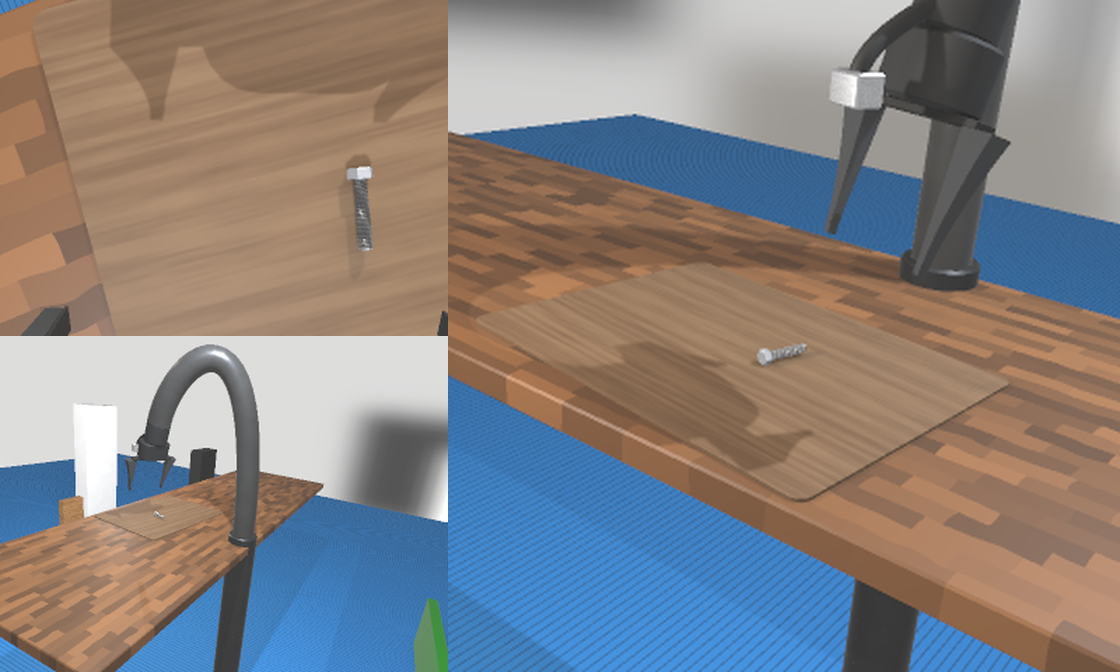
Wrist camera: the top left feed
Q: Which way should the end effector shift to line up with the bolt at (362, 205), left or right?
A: Right
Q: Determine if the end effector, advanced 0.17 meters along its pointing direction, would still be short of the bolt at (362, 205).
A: No
